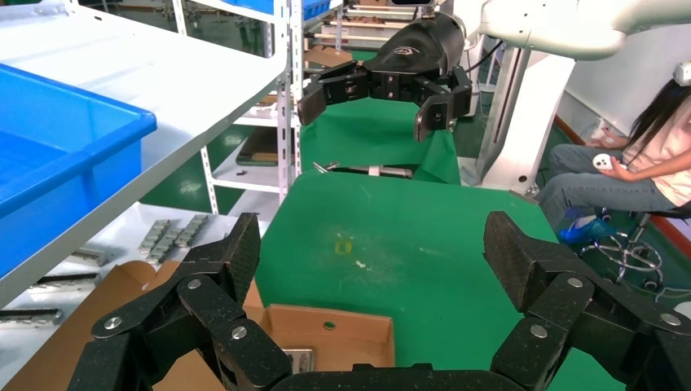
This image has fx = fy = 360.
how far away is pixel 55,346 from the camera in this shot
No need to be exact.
From the viewpoint of this photo, pixel 55,346 is 0.40 m away.
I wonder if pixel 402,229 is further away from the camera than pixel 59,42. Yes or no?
yes
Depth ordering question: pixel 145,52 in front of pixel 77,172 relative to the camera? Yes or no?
no
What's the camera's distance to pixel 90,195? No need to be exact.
Pixel 90,195 has a depth from the camera of 0.29 m.
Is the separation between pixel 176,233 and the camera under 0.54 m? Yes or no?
no
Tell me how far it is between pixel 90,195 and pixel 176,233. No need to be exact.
The segment joining pixel 90,195 and pixel 176,233 has a length of 0.60 m.
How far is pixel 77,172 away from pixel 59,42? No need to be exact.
A string stretched from pixel 77,172 to pixel 59,42 would measure 0.43 m.
